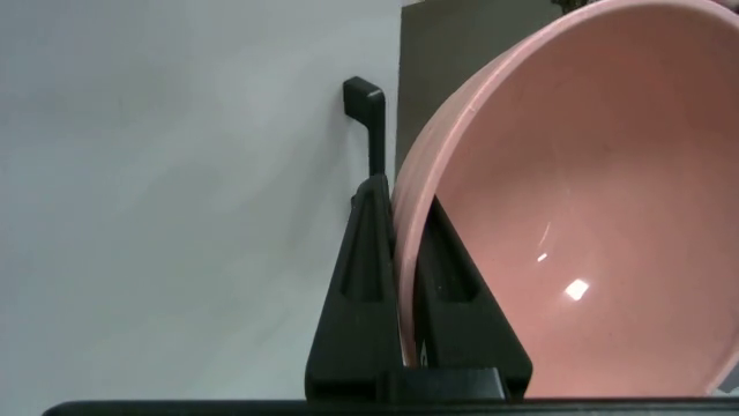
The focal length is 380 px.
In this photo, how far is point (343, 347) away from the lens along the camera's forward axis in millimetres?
68

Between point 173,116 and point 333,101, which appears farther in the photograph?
point 333,101

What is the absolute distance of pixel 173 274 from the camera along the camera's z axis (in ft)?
0.623

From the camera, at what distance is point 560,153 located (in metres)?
0.148

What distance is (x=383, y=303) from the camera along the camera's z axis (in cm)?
7.5

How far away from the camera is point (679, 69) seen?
118 mm

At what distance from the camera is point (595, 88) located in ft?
0.424

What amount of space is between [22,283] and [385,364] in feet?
0.510

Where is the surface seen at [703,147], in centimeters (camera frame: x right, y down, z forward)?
(12.1, -2.3, 13.5)

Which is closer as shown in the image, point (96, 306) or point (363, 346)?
point (363, 346)

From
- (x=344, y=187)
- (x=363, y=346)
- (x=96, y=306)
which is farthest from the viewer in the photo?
(x=344, y=187)

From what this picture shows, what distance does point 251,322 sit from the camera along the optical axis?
0.251 metres

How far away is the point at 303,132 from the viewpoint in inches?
8.09

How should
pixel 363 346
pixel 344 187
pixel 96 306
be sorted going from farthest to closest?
pixel 344 187
pixel 96 306
pixel 363 346

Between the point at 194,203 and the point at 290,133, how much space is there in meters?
0.060

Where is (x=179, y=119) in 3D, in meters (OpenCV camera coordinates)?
(-0.078, -0.038, 0.155)

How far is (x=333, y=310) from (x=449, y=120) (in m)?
0.052

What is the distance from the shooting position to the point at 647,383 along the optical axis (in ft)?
0.465

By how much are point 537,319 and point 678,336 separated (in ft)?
0.169

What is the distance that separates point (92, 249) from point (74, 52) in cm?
7.8

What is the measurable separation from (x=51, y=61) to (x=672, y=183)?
22.2 cm

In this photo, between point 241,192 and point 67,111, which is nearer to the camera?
point 67,111

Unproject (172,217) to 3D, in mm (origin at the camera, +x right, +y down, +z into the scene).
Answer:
(-91, 3, 174)
